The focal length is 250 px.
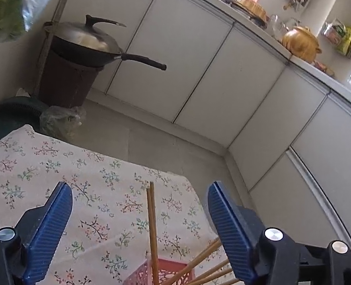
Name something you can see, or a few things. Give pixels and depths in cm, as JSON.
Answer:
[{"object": "floral cloth", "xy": [78, 183], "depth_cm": 45.7}]

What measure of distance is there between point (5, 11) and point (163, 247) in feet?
1.495

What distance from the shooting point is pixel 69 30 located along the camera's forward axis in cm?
77.3

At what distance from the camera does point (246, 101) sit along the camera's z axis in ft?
4.428

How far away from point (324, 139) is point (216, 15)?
0.747m

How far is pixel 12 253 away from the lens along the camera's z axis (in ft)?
0.207

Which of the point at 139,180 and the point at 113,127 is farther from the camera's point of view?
the point at 113,127

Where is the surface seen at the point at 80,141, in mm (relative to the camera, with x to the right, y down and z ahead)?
(-394, -1, 976)

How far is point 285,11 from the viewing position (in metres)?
1.556

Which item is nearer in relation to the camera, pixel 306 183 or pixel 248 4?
pixel 306 183

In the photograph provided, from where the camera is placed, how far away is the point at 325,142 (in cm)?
88.6

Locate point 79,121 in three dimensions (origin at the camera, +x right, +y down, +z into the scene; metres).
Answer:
(-0.311, -0.066, 0.751)

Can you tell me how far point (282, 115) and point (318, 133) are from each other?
27.4cm

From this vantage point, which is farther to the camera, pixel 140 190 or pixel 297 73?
pixel 297 73

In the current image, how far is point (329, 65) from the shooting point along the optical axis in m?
1.499

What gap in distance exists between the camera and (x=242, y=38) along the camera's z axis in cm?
113.0

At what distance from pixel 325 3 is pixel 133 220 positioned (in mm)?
1879

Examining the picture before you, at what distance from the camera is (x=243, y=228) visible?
3.46 inches
